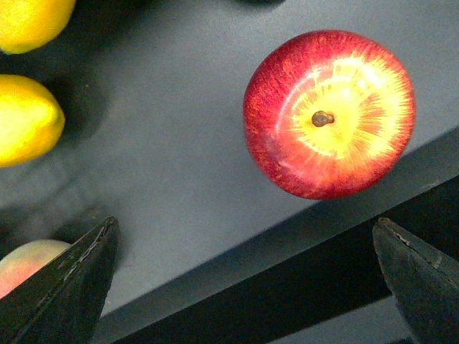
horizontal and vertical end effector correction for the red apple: right 0.035 meters and up 0.025 meters
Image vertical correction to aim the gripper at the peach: down
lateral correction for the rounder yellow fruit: left
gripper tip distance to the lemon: 0.177 meters
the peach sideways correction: left 0.161 meters
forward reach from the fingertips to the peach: 0.083 meters
